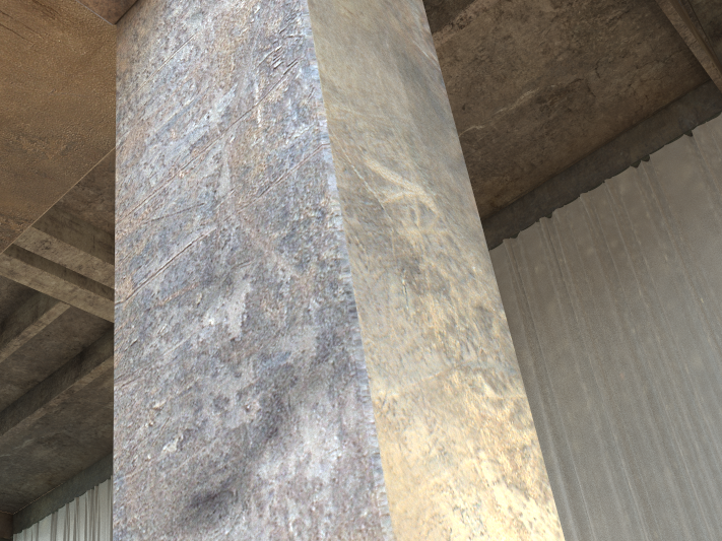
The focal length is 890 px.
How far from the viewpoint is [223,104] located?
2.19 m

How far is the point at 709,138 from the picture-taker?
445 inches

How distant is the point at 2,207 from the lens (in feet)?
13.4

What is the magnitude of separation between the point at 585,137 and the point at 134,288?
35.9ft

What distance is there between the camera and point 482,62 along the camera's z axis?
1109 cm

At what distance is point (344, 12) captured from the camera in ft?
7.51

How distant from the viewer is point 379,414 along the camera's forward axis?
1492mm

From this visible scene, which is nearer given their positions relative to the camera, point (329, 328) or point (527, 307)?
point (329, 328)

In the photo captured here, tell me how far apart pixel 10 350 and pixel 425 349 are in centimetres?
1294

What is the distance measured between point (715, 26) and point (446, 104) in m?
10.8

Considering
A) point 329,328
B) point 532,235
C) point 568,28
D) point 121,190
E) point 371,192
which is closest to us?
point 329,328

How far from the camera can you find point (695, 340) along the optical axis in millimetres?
10292

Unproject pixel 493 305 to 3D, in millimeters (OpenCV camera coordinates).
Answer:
(310, 83, 2121)

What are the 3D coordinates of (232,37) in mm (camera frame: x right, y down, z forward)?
(-321, -573, 2291)

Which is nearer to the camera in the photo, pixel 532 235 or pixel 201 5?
pixel 201 5

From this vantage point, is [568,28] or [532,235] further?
[532,235]

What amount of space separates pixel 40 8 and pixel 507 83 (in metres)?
8.69

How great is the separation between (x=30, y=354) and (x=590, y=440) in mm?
9110

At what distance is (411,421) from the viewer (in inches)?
61.6

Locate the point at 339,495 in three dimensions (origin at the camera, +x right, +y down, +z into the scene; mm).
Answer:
(-35, 371, 1441)

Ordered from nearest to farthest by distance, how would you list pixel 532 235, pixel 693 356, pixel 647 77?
1. pixel 693 356
2. pixel 647 77
3. pixel 532 235

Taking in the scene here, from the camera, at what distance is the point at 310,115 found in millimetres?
1928

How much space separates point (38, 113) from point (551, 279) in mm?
9131
